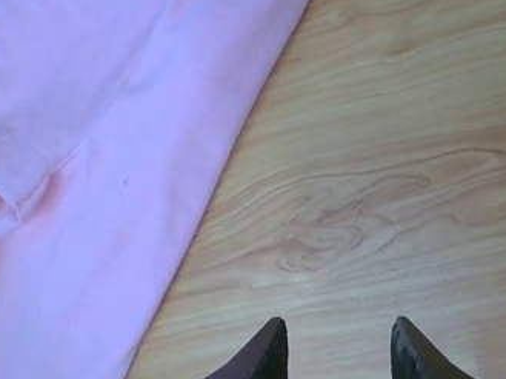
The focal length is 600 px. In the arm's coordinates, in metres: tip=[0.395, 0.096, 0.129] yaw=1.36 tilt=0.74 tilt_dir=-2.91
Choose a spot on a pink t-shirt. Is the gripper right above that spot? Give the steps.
Pink t-shirt: at (76, 119)
Going straight down, the gripper lands at: (440, 252)
Offset right in the image ≈ -0.183 m
Offset up in the image ≈ 0.057 m
Image right, in the arm's axes = (cos(yaw), sin(yaw)) = (cos(1.36), sin(1.36)) = (0.209, 0.978)
Image up, in the arm's axes = (-sin(yaw), cos(yaw)) = (-0.978, 0.209)
Move = offset right × image right + offset up × image up = -0.183 × (0.209, 0.978) + 0.057 × (-0.978, 0.209) = (-0.094, -0.167) m
New position = tip + move = (0.395, 0.096) + (-0.094, -0.167) = (0.301, -0.071) m
Length of the move = √((-0.094)² + (-0.167)²) = 0.192 m
Lined up (within 0.02 m)? 0.192 ≥ 0.02, so no
